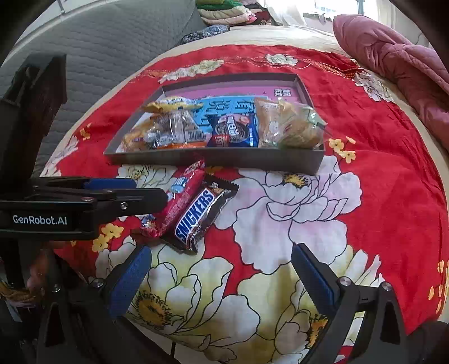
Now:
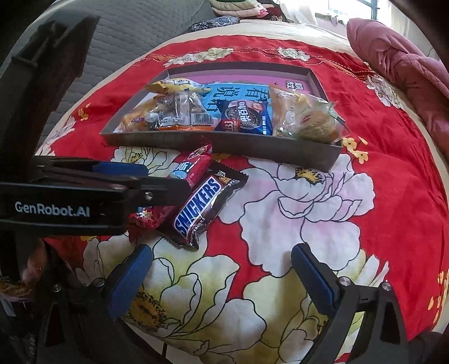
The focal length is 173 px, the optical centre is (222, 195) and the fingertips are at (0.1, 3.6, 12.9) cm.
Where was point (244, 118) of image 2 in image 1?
[232, 132]
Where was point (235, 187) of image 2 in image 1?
[227, 196]
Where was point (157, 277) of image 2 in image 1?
[162, 279]
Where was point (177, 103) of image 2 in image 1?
[171, 123]
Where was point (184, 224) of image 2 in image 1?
[183, 232]
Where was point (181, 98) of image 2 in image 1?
[174, 117]
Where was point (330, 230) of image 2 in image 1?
[316, 229]
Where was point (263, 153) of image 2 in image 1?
[251, 163]
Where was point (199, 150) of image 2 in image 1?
[193, 165]
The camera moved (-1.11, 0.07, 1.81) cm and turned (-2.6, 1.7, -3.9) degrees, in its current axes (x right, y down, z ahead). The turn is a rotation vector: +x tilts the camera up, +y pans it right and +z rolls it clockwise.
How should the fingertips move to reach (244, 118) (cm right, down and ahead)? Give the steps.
Match in image 1: (232, 132)
Lens distortion: small
Corrected for the turn = (232, 132) rotated by (2.6, -1.7, 3.9) degrees = (232, 124)
Parallax in x = 232 − 244 = -12 px
Pixels from centre = 232 − 222 = 10 px
Depth = (focal length × move right − pixels from centre × move ahead) ÷ parallax = (173 × (-1.11) − 10 × 1.81) ÷ (-12) = (-192.03 − 18.1) ÷ (-12) = -210.13 ÷ (-12) = 17.5 cm
Right of the camera ≈ 2.3 cm
Down from the camera ≈ -8.6 cm
From the fingertips = (right, down, depth) − fingertips = (2.3, -8.6, 17.5) − (0.1, 3.6, 12.9) = (2.2, -12.2, 4.6) cm
Between the fingers? no
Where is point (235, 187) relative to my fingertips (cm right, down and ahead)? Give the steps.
Match in image 1: (227, 196)
Lens distortion: small
Corrected for the turn = (227, 196) rotated by (2.6, -1.7, 3.9) degrees = (222, 188)
Parallax in x = 222 − 235 = -13 px
Pixels from centre = 222 − 222 = 0 px
Depth = (focal length × move right − pixels from centre × move ahead) ÷ parallax = (173 × (-1.11) − 0 × 1.81) ÷ (-13) = (-192.03 − 0) ÷ (-13) = -192.03 ÷ (-13) = 14.8 cm
Right of the camera = (x − centre x) × depth ÷ focal length = (235 − 222) × 14.8 ÷ 173 = 1.1 cm
Down from the camera = (y − centre y) × depth ÷ focal length = (187 − 195) × 14.8 ÷ 173 = -0.7 cm
From the fingertips = (right, down, depth) − fingertips = (1.1, -0.7, 14.8) − (0.1, 3.6, 12.9) = (1.0, -4.3, 1.9) cm
Between the fingers? no
